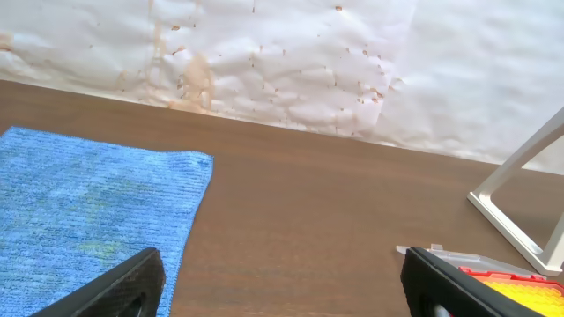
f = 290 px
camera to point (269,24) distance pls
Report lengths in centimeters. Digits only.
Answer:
52.8
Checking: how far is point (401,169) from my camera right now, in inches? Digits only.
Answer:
21.9
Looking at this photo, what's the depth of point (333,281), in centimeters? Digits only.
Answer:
30.1
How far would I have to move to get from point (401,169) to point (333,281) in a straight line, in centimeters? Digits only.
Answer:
33.3
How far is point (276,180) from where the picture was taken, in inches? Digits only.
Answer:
17.3
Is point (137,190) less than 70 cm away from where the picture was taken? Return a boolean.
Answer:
true
